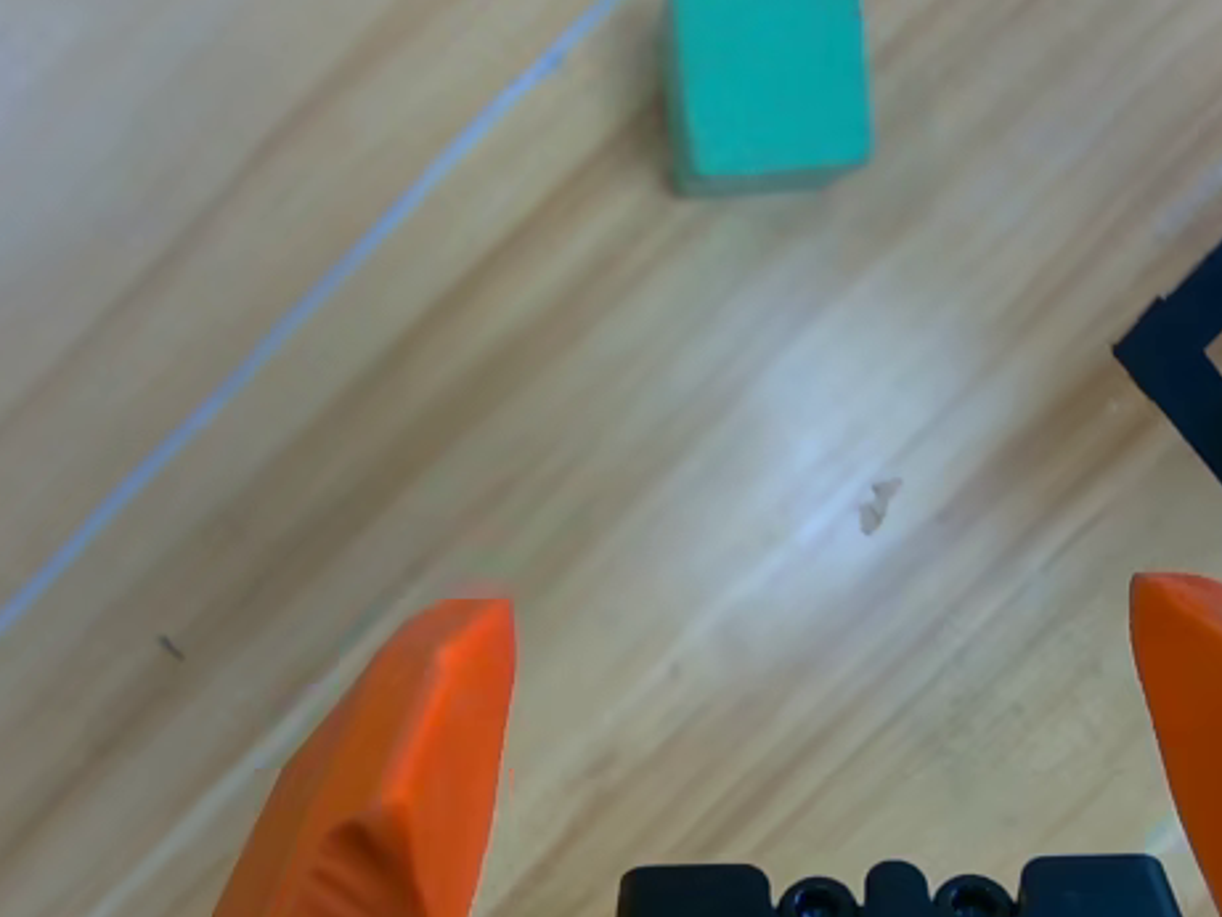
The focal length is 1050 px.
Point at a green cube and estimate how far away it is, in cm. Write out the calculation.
Pixel: (764, 78)
Endpoints: (665, 87), (866, 75)
Apparent size = √((866 - 665)² + (87 - 75)²) = 201 px
Real size ≈ 4.3 cm
Depth = focal length · real size / apparent size = 1050 · 4.3 / 201 = 22.5 cm
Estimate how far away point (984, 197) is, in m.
0.274
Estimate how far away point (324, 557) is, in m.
0.264
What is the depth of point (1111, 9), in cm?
26.9
